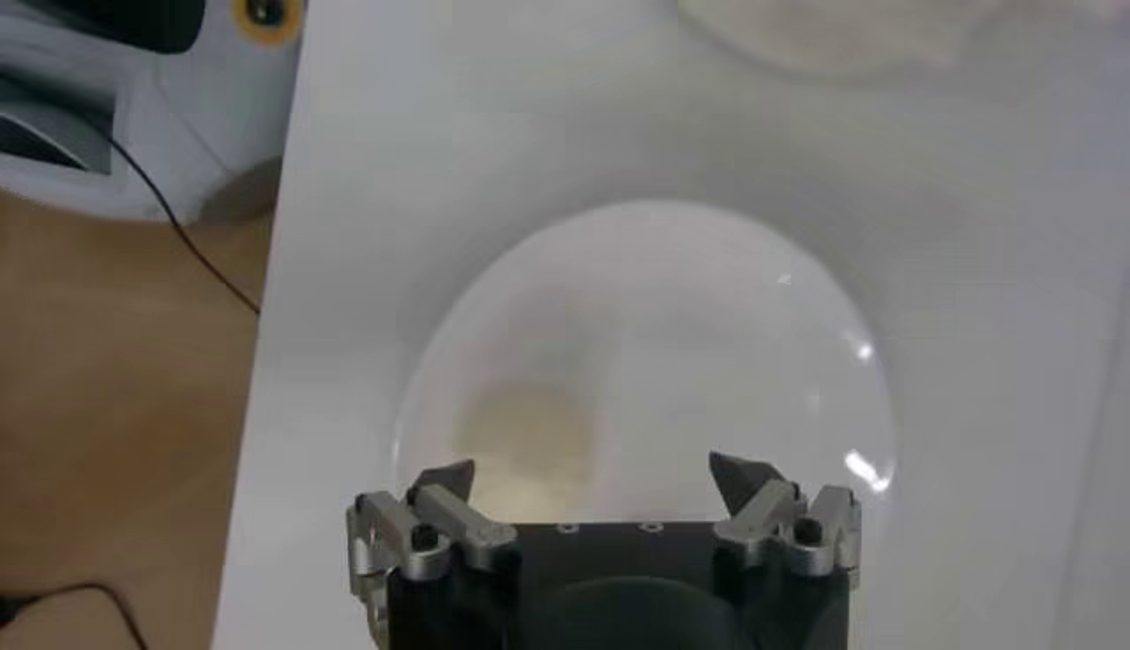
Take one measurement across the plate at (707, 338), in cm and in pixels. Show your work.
True span ≈ 28.8 cm
Edges: (426, 348), (886, 383)
Span in pixels = √((886 − 426)² + (383 − 348)²) = 461 px
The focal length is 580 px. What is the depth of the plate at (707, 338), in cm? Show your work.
Distance = focal length × true span ÷ span in pixels = 580 × 28.8 ÷ 461 = 36.2 cm
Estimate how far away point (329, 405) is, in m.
0.332
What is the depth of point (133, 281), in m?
1.004
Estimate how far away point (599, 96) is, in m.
0.350
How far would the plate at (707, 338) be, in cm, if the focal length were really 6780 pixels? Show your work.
Distance = focal length × true span ÷ span in pixels = 6780 × 28.8 ÷ 461 = 423.6 cm
